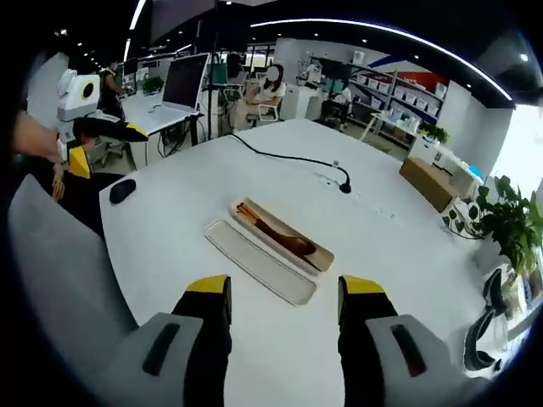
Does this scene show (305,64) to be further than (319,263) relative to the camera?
Yes

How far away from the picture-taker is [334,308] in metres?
0.251

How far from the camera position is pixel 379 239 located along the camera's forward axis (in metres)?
0.384

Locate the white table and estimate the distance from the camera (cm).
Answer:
(187, 170), 49.7 cm

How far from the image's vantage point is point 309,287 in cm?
27.9

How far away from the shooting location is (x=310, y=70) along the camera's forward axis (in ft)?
12.925

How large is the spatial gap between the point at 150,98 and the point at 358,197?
284.2cm

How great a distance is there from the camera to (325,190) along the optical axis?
0.505 metres

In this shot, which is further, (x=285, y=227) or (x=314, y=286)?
(x=285, y=227)

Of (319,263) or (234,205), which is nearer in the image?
(319,263)

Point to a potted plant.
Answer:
(501, 220)

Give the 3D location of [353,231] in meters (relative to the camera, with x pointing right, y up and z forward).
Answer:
(0.172, -0.079, 0.396)

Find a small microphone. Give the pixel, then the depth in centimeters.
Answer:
(345, 187), 50.8 centimeters

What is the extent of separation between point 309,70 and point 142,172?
16.517 ft

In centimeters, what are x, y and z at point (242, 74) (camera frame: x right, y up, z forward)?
(-75.5, 243.6, 287.5)

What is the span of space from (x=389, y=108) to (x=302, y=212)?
564.0 centimetres

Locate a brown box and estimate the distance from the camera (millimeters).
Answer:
[428,182], 563 millimeters

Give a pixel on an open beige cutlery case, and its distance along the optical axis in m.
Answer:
(280, 233), 0.354 m

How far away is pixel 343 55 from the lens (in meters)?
4.406

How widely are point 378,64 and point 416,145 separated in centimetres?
415.3

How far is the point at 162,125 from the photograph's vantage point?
493 millimetres

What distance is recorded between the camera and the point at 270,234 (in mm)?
345

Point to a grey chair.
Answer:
[59, 271]
